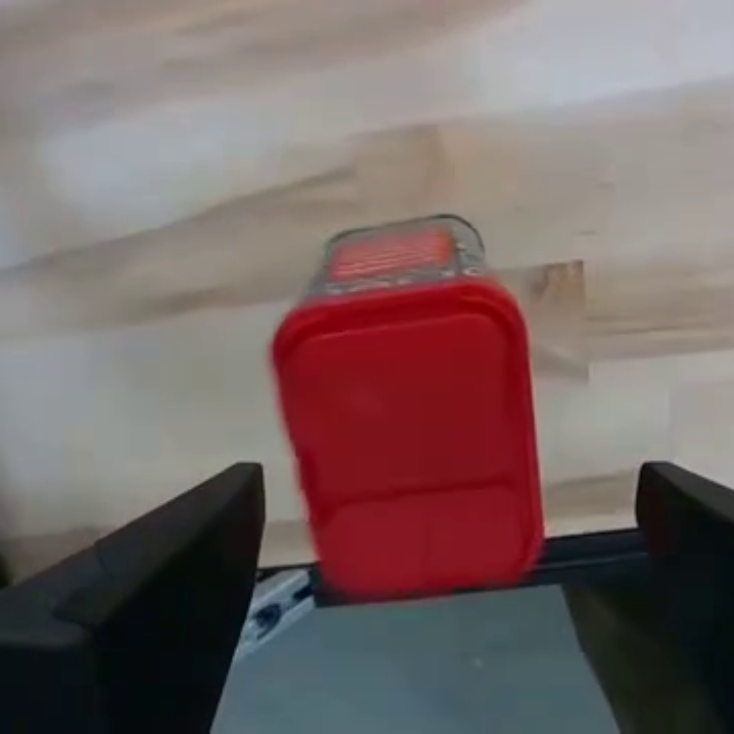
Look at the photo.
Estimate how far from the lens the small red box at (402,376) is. About 0.124 meters.
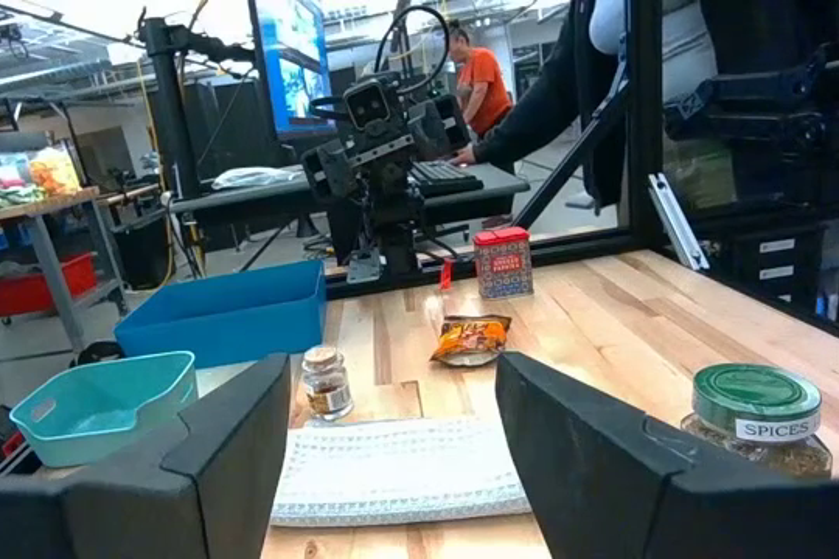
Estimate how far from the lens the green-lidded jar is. About 0.212 meters.
